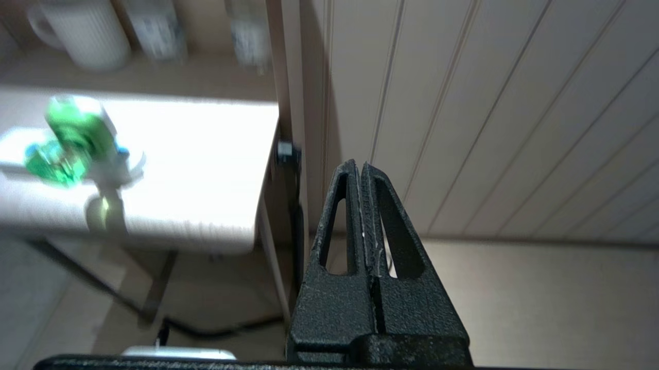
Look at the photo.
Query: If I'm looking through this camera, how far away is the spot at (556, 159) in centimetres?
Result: About 89 centimeters
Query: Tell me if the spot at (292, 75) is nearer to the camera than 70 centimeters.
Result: Yep
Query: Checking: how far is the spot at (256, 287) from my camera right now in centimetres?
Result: About 119 centimeters
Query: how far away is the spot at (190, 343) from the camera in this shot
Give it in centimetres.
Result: About 109 centimeters
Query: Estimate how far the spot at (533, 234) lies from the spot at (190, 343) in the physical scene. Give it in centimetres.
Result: About 126 centimeters
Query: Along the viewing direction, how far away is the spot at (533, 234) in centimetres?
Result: About 120 centimeters
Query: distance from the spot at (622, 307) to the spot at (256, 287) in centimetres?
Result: About 132 centimeters
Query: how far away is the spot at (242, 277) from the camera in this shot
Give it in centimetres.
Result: About 120 centimeters
